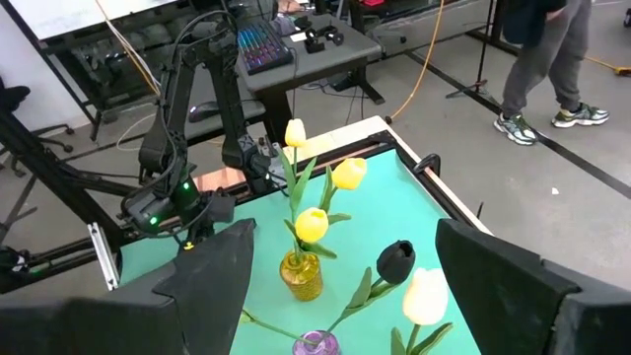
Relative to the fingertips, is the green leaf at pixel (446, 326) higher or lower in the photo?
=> lower
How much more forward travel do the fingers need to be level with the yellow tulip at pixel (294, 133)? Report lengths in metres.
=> 0.38 m
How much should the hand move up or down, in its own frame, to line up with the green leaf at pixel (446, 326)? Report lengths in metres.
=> down by 0.16 m
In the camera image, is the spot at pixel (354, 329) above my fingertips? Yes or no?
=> no
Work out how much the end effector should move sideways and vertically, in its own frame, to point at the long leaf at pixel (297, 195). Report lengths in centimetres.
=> left by 5 cm; down by 15 cm
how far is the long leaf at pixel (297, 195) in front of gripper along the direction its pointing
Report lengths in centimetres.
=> 36 cm
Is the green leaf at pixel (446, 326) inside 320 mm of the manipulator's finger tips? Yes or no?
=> yes
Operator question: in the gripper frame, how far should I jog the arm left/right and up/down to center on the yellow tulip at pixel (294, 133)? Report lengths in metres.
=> left by 0.05 m; down by 0.05 m
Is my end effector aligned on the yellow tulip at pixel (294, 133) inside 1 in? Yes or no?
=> no
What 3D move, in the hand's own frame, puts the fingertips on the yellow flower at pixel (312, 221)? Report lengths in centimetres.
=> left by 2 cm; down by 11 cm; forward by 22 cm
